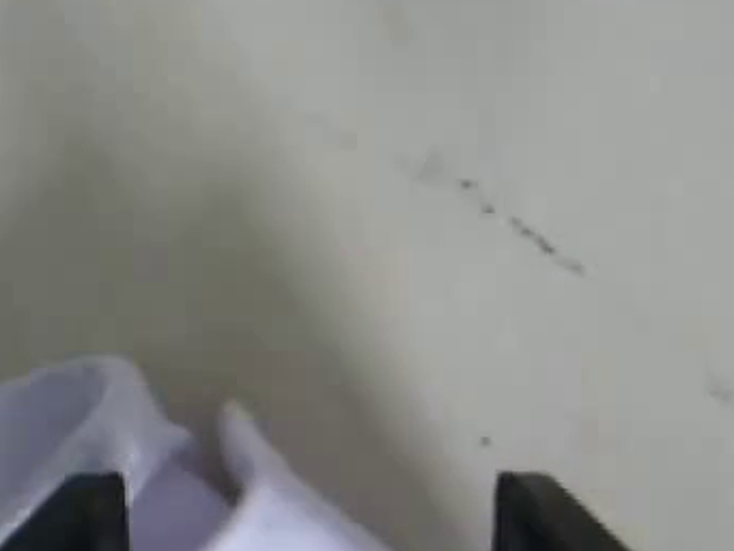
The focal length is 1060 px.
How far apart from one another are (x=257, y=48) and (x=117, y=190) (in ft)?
0.095

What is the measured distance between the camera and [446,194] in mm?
152

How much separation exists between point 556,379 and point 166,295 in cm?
5.7

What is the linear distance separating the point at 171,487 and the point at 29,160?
0.052 metres

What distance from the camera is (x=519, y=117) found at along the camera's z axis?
0.498ft

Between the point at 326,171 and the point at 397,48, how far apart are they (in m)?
0.020

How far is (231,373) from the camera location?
0.503ft

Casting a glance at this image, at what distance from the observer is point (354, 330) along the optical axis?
15.3 centimetres

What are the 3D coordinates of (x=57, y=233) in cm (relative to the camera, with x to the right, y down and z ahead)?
(-4.5, -0.6, 15.2)

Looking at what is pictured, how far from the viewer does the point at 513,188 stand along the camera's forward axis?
6.00 inches

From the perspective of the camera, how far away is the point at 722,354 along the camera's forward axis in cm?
15.3

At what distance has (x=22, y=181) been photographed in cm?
15.2

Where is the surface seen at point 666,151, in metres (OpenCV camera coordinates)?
(0.042, -0.017, 0.152)

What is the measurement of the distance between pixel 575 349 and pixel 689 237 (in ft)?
0.073

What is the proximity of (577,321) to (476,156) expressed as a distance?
28 millimetres

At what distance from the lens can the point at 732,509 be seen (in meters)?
0.154

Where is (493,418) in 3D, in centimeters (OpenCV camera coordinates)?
(1.8, 2.1, 15.4)

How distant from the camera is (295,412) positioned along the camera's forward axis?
0.154 meters
